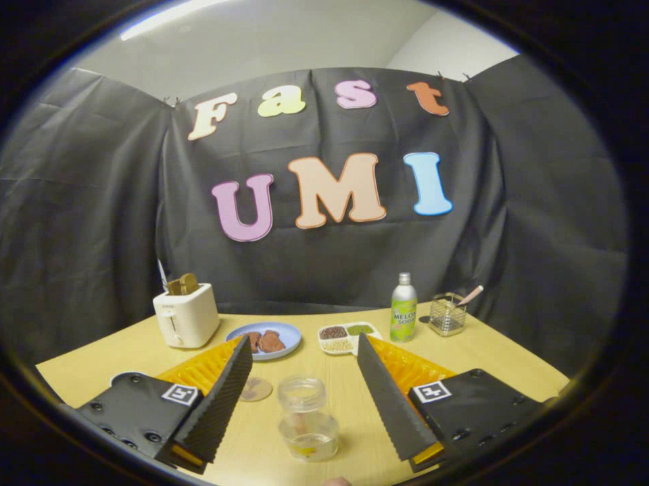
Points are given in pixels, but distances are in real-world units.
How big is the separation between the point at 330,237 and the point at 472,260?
598 mm

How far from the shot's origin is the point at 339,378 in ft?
1.14

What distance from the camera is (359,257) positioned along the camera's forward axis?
0.82 m

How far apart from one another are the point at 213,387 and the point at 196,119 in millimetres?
1333

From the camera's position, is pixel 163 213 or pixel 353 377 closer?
pixel 353 377

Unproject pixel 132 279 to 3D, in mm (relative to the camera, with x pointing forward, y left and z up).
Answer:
(729, 895, -188)

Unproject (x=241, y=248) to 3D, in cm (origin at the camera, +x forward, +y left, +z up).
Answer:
(86.7, 34.3, -2.5)

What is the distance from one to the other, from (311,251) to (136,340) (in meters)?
0.72

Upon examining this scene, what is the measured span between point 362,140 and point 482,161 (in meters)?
0.55

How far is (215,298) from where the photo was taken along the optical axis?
0.89 meters

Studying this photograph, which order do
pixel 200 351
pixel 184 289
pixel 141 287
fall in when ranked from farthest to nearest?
pixel 141 287
pixel 184 289
pixel 200 351

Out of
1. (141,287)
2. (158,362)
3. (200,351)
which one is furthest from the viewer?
(141,287)

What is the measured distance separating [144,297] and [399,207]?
1.23m

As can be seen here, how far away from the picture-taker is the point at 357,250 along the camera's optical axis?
81.3 centimetres

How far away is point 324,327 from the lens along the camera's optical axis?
55.7cm

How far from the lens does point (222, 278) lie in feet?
2.89

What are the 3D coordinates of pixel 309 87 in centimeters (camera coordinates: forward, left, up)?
(80.5, 5.4, 86.3)

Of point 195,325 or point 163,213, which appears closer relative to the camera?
point 195,325

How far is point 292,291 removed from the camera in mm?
864

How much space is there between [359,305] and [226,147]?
980mm

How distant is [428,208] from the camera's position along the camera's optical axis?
76.6cm

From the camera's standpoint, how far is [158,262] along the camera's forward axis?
2.926ft

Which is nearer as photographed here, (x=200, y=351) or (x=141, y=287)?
(x=200, y=351)
